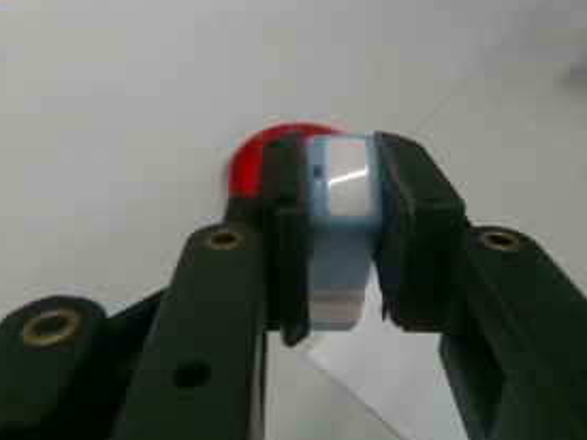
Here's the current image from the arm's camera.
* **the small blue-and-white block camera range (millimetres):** 98
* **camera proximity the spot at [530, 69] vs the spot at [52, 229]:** spot at [52, 229]
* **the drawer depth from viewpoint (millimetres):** Not in the image
